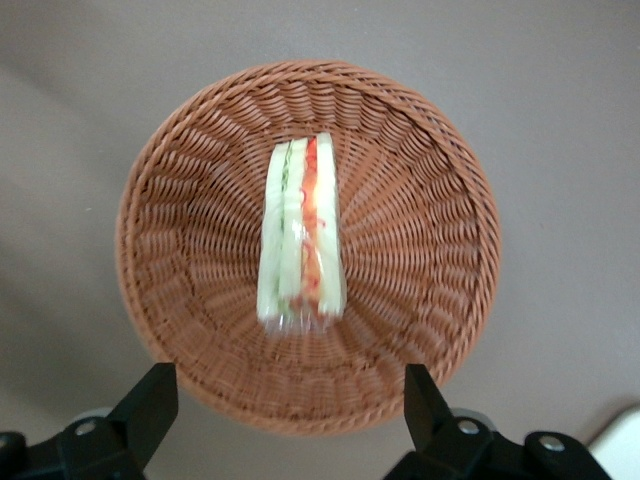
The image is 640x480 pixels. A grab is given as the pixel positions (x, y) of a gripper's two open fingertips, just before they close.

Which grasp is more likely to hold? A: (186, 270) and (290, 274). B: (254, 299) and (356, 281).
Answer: B

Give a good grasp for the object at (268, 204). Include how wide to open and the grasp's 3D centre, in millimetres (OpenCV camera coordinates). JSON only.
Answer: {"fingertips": [[235, 268], [370, 272]], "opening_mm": 86, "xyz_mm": [-13, 16, 247]}

